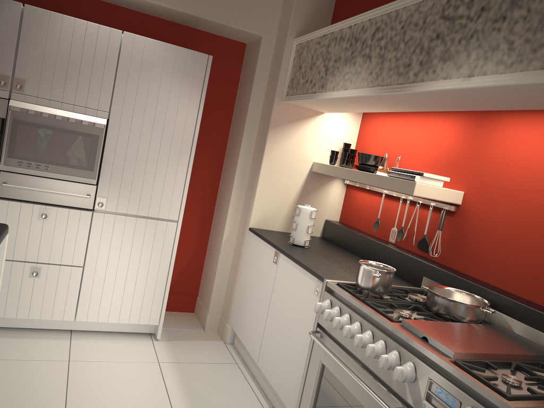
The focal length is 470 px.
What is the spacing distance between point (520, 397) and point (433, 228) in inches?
64.1

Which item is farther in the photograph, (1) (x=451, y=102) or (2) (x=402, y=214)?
(2) (x=402, y=214)

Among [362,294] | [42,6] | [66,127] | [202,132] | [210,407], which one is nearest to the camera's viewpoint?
[362,294]

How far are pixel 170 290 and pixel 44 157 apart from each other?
71.0 inches

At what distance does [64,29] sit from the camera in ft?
10.3

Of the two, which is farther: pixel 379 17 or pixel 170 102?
pixel 170 102

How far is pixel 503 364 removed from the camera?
1.87 m

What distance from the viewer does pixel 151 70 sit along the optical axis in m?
3.39

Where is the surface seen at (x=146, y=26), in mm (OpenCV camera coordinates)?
(-1068, -1488, 4020)

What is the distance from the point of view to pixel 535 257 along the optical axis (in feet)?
7.87

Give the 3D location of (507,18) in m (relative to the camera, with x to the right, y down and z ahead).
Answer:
(0.91, -0.71, 1.83)

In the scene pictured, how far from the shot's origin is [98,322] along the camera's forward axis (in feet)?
12.0

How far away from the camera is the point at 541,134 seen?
247cm

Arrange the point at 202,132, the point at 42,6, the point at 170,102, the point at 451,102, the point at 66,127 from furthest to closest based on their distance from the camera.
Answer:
the point at 202,132 → the point at 42,6 → the point at 170,102 → the point at 66,127 → the point at 451,102

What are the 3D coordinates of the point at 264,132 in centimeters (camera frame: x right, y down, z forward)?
(-6, -57, 390)

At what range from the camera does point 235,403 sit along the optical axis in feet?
10.1

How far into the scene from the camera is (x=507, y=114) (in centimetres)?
269

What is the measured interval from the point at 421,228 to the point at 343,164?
2.83 ft

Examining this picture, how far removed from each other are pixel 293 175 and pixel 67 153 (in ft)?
5.74

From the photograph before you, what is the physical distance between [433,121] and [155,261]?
7.52ft

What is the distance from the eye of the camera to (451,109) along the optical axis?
2542 mm

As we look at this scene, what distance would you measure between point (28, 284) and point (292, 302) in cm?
189

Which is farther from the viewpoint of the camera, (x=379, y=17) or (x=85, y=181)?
(x=85, y=181)
